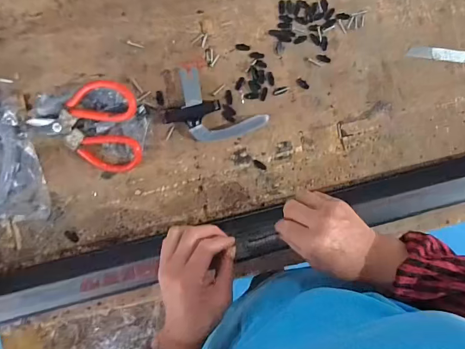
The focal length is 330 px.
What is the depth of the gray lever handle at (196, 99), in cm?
50.5
